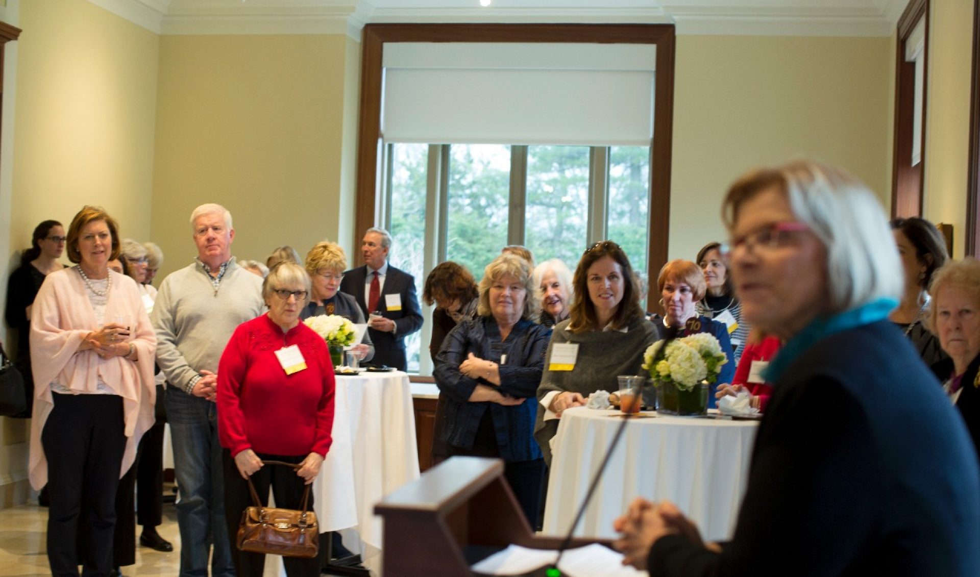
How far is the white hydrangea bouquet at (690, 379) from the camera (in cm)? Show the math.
Edge pixels: (643, 363), (726, 363)
Physical size ≈ 29.8 cm
Size in pixels = 726 - 643 = 83 px
Focal length ≈ 980 px
Depth = focal length · physical size / size in pixels = 980 · 29.8 / 83 = 351.9 cm
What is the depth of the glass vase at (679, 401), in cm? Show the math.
Edge pixels: (657, 398), (708, 399)
Physical size ≈ 18.3 cm
Size in pixels = √((708 - 657)² + (399 - 398)²) = 51 px
Depth = focal length · physical size / size in pixels = 980 · 18.3 / 51 = 351.6 cm
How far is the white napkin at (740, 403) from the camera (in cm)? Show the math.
Edge pixels: (718, 409), (758, 409)
Physical size ≈ 14.0 cm
Size in pixels = 758 - 718 = 40 px
Depth = focal length · physical size / size in pixels = 980 · 14.0 / 40 = 343.0 cm
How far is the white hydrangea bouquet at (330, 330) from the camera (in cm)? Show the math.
Edge pixels: (304, 323), (354, 324)
Physical size ≈ 23.3 cm
Size in pixels = √((354 - 304)² + (324 - 323)²) = 50 px
Depth = focal length · physical size / size in pixels = 980 · 23.3 / 50 = 456.7 cm
